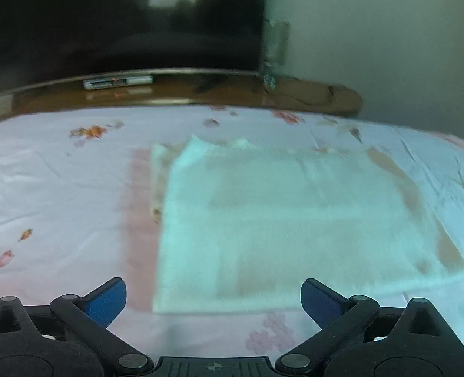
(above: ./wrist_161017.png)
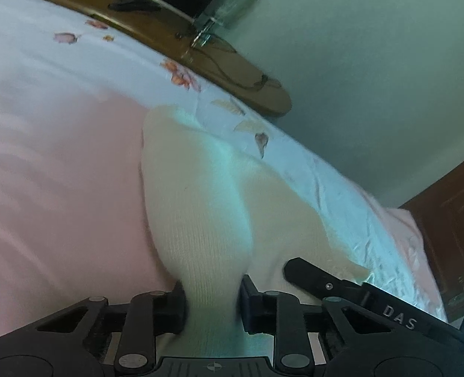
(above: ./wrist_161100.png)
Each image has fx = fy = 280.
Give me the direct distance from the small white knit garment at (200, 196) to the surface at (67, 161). 103 mm
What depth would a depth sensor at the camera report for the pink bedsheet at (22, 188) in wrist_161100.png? 137 mm
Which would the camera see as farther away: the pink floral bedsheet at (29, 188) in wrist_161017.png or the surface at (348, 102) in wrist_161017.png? the surface at (348, 102) in wrist_161017.png
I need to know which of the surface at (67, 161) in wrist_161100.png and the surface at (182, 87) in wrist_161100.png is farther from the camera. the surface at (182, 87) in wrist_161100.png
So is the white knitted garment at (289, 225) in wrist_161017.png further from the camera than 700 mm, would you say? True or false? false
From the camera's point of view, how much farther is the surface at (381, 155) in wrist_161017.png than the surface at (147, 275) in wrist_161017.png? 197 mm
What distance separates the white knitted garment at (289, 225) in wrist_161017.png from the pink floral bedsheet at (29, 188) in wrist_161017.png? 349 mm
